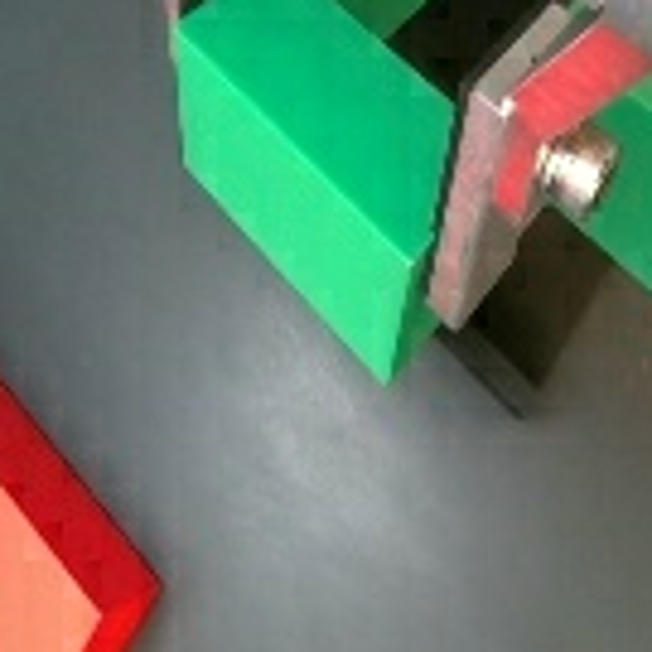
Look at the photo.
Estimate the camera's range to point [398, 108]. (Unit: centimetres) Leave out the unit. 15.5
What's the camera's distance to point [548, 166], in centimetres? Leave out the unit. 11.7
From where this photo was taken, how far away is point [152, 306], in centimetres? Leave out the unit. 29.8
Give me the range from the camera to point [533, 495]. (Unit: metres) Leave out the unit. 0.267
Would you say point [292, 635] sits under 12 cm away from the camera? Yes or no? no
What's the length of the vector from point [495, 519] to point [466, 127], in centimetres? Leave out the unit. 17.1
